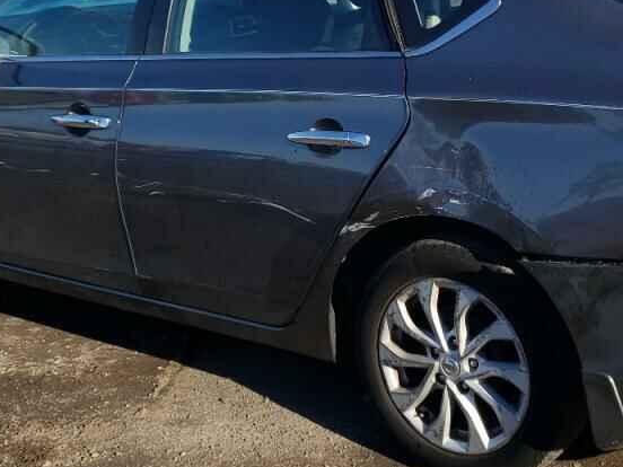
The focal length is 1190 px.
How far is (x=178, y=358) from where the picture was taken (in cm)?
469

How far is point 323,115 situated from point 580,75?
808 millimetres

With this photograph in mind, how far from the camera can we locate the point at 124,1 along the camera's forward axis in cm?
419

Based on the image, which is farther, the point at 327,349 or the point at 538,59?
the point at 327,349

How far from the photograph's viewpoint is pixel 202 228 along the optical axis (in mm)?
3840

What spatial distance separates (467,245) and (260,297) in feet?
2.72

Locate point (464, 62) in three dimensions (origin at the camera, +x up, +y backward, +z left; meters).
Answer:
(0.47, -3.21, -0.42)

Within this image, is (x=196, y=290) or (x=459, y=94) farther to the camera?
(x=196, y=290)

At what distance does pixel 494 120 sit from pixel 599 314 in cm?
57

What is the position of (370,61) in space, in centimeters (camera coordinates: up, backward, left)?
(50, -341, -17)

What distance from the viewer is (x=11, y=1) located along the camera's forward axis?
15.2 ft

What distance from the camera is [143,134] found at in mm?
3930

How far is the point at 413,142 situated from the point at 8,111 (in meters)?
1.84

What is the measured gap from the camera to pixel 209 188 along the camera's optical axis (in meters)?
3.77

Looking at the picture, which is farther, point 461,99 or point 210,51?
point 210,51

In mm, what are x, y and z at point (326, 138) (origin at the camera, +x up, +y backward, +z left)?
(278, -3442, -45)

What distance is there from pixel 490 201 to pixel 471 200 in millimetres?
58

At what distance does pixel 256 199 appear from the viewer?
144 inches

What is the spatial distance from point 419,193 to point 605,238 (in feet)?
1.80

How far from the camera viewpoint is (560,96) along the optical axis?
3005mm

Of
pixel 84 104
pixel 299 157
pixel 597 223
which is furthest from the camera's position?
pixel 84 104

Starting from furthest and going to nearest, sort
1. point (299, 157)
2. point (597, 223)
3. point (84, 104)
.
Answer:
point (84, 104), point (299, 157), point (597, 223)

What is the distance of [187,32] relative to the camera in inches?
155
